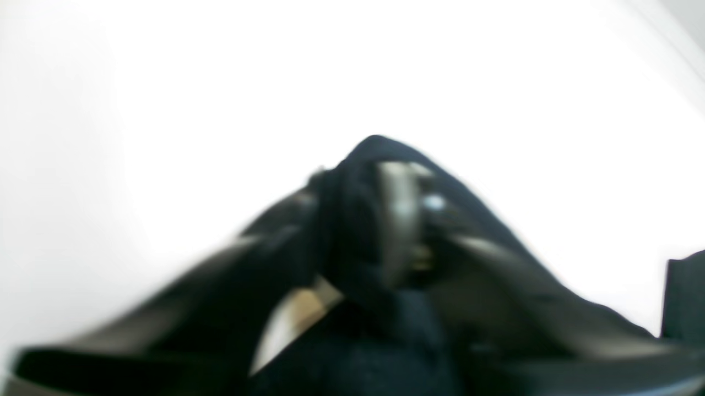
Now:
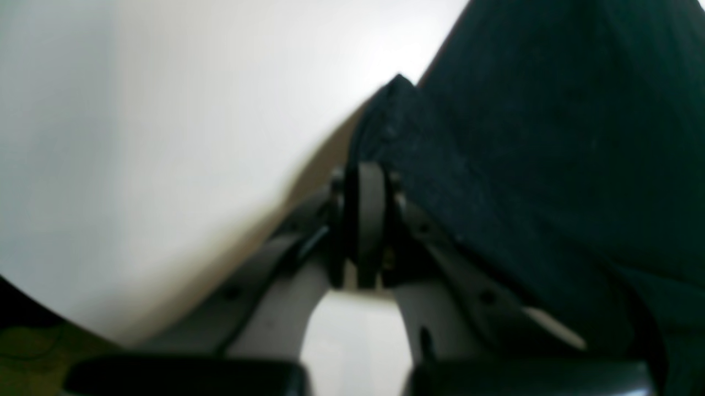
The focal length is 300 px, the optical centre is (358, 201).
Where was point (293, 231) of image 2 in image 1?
on the gripper
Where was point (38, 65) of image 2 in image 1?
out of view
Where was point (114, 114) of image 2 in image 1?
out of view
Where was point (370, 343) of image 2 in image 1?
out of view
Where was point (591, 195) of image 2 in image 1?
out of view
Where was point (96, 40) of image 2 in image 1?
out of view
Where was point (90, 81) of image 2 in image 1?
out of view
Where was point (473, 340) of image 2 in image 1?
on the gripper
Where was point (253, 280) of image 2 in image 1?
on the gripper
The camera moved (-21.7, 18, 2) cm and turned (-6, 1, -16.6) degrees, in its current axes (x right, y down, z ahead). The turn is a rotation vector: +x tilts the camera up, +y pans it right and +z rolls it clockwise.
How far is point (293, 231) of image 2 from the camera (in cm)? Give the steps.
Match in image 1: it moves with the camera, so can't triangulate
Depth ≈ 8.4 cm
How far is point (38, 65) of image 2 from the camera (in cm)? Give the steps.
Match in image 1: out of view, so can't triangulate
Depth ≈ 10.8 cm
